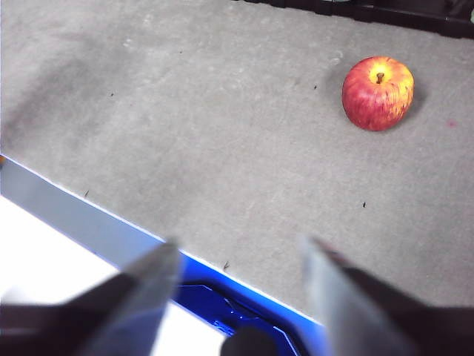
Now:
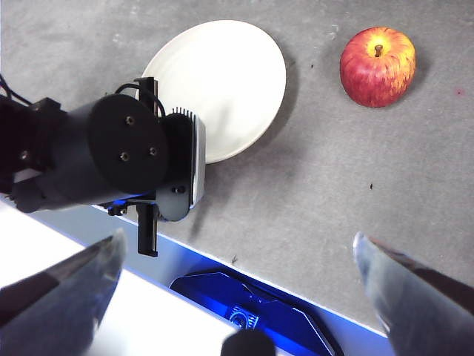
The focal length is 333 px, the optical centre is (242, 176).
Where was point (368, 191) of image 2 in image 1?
[361, 209]
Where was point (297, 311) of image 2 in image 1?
[277, 330]
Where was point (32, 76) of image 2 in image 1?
[40, 71]
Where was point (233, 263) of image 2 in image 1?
[225, 269]
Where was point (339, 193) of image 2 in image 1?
[333, 209]
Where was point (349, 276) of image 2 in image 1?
hidden
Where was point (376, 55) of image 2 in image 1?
[377, 82]
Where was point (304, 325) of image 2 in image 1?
[282, 345]
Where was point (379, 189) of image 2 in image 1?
[372, 208]
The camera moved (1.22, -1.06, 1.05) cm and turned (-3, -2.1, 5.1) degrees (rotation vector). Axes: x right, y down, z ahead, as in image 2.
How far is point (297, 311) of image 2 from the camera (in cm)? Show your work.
Same point in image 1: (277, 330)
Lens distortion: small
With the camera's turn undone = (277, 330) rotated by (3, 2.1, -5.1) degrees = (301, 306)
Parallax in y = 306 - 311 = -5 px, too small to triangulate
Depth by eye ≈ 91.1 cm
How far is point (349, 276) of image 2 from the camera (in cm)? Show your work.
Same point in image 1: hidden, so can't triangulate
Depth by eye ≈ 32.1 cm
